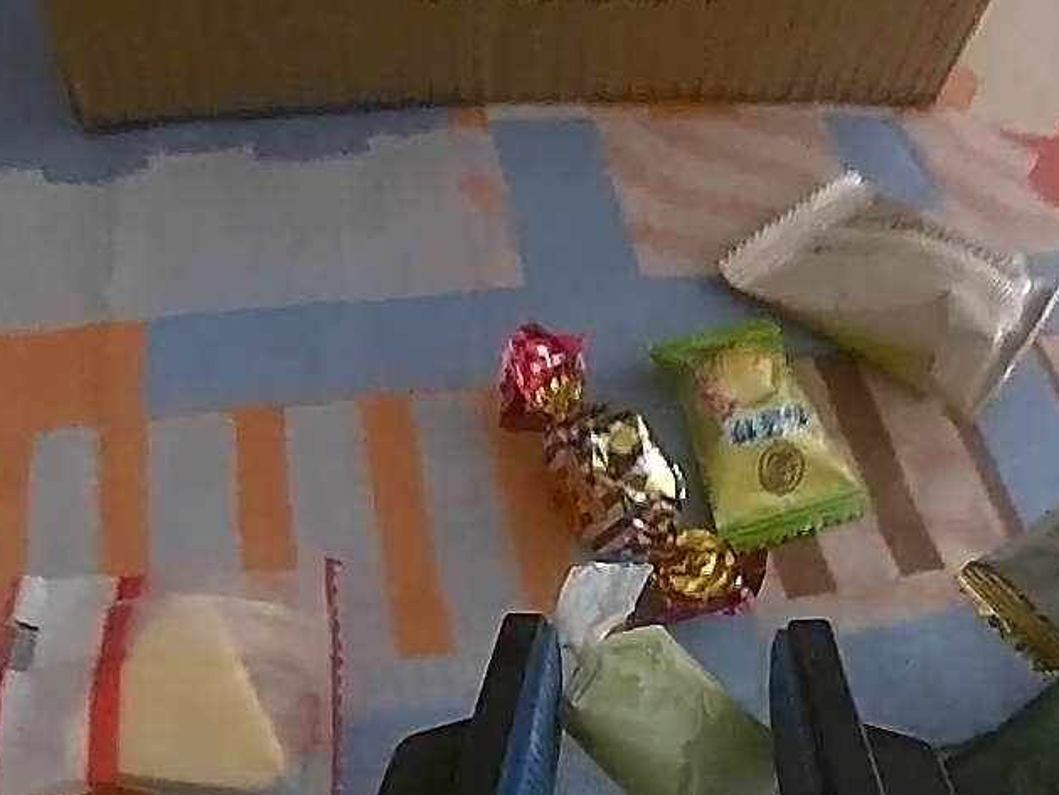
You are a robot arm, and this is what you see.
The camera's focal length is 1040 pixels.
the cake packet at 925,302 width (real): 0.034 meters
the cake packet at 925,302 camera depth: 0.201 meters
